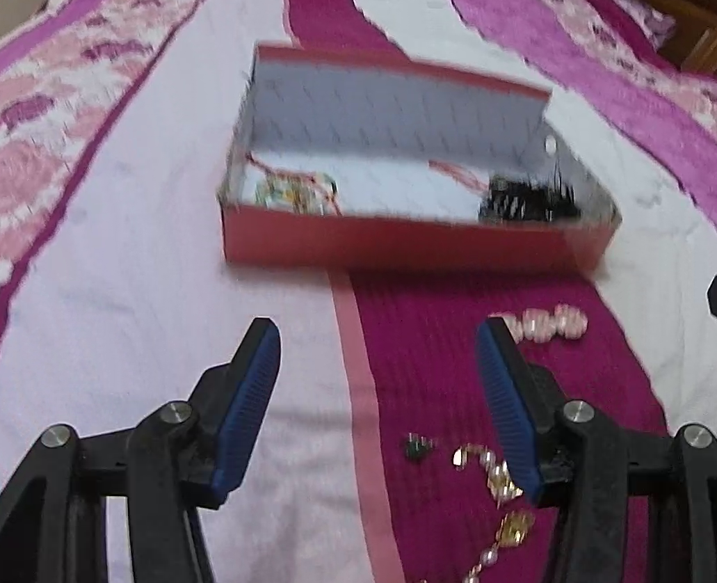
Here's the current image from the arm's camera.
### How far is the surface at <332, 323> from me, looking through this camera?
22.3 centimeters

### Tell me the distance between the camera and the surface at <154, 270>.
22.6 centimeters

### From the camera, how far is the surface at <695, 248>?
33.2 centimeters

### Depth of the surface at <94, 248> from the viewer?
22.8 centimeters

